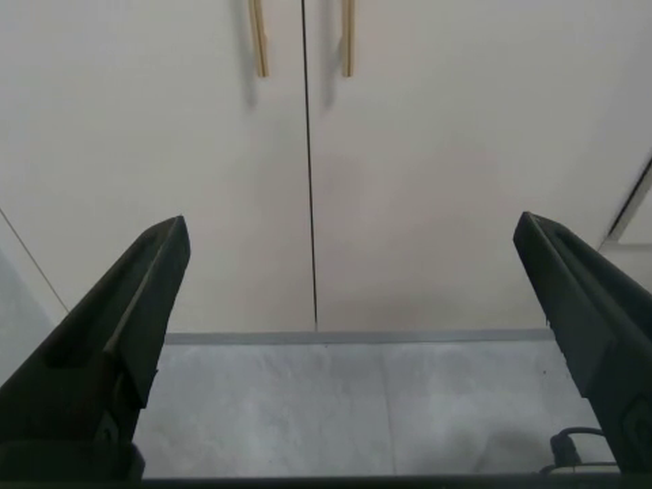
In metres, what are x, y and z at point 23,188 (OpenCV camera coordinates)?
(-0.371, -0.069, 0.534)

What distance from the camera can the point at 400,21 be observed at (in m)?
0.411

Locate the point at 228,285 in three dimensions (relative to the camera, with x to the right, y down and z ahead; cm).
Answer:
(-14.8, 6.2, 66.7)

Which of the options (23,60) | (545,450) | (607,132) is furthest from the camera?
(545,450)

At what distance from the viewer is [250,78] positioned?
0.445 m

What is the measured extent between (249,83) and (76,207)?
0.286 meters

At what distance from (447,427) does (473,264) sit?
29.5cm

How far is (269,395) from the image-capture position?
2.572ft

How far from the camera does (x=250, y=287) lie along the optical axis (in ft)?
2.200

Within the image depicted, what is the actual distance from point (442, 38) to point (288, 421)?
0.621 metres

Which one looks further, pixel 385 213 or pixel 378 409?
pixel 378 409

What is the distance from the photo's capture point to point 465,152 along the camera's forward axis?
0.514 meters

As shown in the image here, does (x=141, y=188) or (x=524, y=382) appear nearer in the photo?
(x=141, y=188)

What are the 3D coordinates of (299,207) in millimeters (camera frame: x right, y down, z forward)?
(-35, -48, 564)

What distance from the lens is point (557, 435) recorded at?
0.725m

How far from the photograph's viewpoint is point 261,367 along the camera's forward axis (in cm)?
82.3

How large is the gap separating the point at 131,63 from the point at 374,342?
632 millimetres

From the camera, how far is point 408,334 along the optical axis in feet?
2.765

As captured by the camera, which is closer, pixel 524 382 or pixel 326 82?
pixel 326 82

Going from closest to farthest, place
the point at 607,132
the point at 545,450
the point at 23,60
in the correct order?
1. the point at 23,60
2. the point at 607,132
3. the point at 545,450

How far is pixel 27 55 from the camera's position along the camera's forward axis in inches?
16.74

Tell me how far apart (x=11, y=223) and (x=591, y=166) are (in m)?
0.736

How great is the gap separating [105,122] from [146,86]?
0.069 metres
